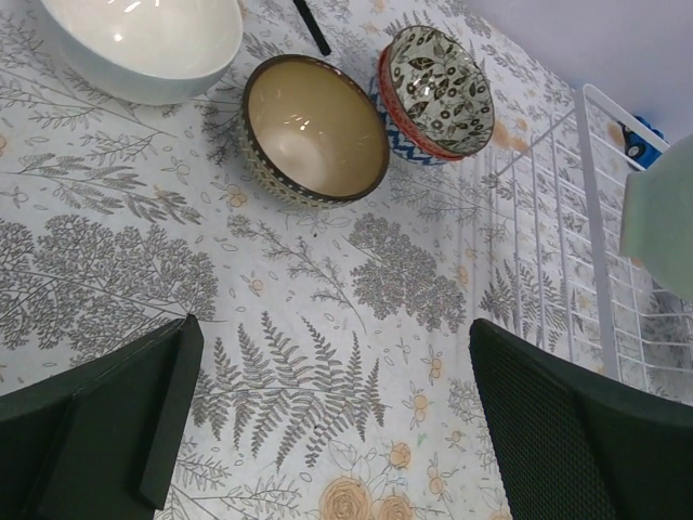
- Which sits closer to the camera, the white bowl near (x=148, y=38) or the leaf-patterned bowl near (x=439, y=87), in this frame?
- The white bowl.
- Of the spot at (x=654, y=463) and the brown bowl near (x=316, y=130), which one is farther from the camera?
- The brown bowl near (x=316, y=130).
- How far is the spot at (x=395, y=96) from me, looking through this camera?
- 0.360 metres.
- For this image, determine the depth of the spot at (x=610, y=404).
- 0.077 metres.
